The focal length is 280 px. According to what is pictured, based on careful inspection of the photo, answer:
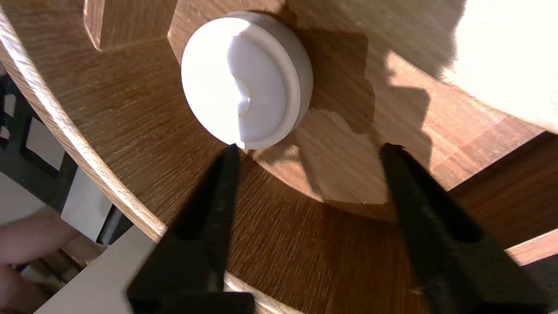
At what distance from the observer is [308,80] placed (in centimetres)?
16.2

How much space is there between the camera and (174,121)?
214mm

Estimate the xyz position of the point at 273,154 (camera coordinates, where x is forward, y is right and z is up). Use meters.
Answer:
(0.240, -0.006, 0.003)

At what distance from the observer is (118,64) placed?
185mm

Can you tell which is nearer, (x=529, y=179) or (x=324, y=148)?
(x=529, y=179)

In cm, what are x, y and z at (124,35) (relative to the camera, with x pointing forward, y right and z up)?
(18.3, -10.3, 8.1)

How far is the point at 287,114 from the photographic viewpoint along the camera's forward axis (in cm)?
15.7

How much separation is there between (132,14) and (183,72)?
0.055m

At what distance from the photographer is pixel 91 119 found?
16.5 cm

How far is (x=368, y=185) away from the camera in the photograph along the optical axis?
22.1 centimetres

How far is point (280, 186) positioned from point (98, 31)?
17.0 centimetres

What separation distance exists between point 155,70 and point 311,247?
17.8cm

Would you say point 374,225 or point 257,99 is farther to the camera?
point 374,225

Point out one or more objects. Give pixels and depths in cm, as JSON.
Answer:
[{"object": "white round disc", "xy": [246, 78], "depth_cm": 15.2}]

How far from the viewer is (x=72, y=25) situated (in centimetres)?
16.0

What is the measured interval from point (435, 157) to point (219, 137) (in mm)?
147

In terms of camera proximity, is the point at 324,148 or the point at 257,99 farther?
the point at 324,148

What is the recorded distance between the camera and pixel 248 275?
181 millimetres
